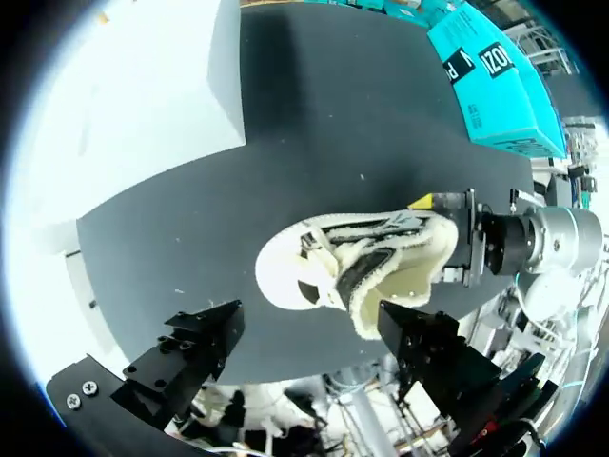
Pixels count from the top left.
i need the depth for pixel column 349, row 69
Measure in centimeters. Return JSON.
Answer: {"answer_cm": 21.7}
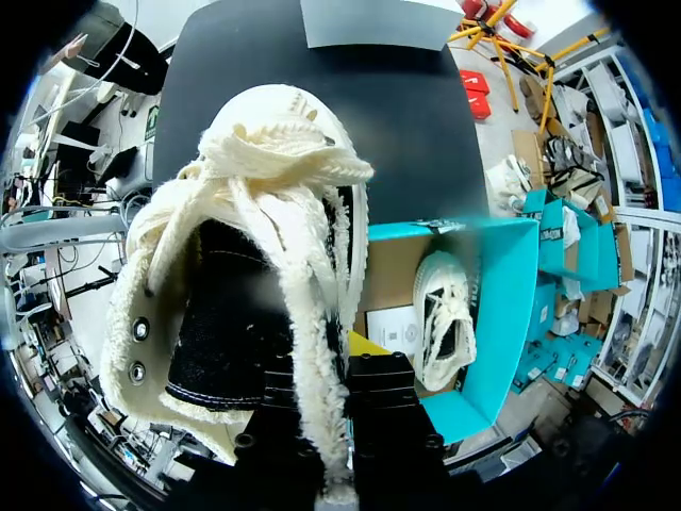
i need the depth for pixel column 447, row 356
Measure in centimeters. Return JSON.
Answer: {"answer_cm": 31.7}
